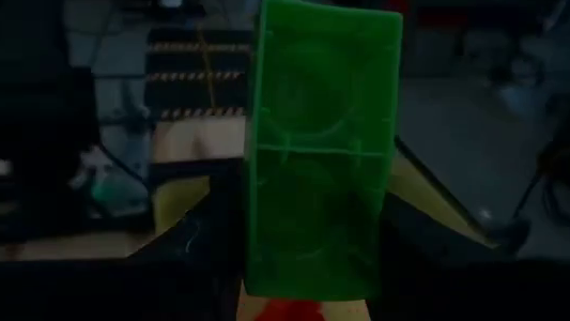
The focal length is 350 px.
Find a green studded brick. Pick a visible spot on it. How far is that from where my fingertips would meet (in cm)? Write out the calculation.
Where the fingertips would meet: pixel (298, 189), depth ≈ 10.9 cm
Green studded brick: pixel (321, 144), depth ≈ 7.2 cm
Forward = object depth - fingertip depth = 7.2 - 10.9 = -3.7 cm
Right of the fingertips ≈ 0.1 cm
Down from the fingertips ≈ -1.6 cm
Straight-line distance = √(forward² + right² + down²) = √((-3.7)² + 0.1² + (-1.6)²) = 4.0 cm
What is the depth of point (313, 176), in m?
0.072
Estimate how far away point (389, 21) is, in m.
0.073
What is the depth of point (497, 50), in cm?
292.5
